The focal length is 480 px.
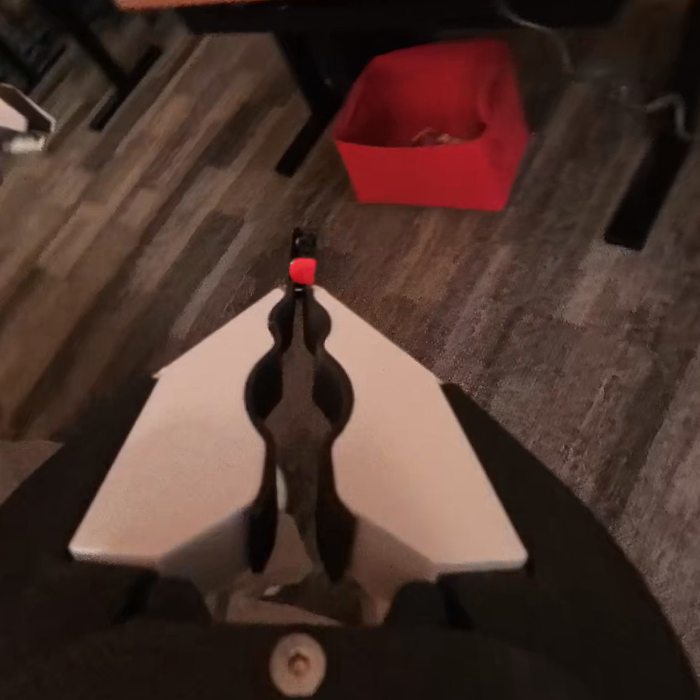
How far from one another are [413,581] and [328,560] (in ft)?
0.073

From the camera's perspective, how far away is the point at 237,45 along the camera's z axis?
209.9 centimetres

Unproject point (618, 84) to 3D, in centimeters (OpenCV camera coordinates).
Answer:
(69.5, -70.9, 134.0)

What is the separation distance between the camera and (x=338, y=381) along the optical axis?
3.91 inches

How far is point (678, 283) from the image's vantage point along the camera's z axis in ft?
3.573

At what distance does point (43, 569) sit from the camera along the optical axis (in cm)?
5.9

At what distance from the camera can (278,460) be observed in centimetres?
120.7

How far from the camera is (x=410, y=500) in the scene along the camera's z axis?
0.074 m

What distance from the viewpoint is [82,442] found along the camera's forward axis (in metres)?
0.077

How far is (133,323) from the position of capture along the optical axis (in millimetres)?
1583

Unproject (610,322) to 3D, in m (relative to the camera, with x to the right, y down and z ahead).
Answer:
(0.544, -0.061, 1.100)

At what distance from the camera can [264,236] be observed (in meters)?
1.548

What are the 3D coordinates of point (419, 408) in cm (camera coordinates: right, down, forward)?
(1.2, 1.1, 9.1)
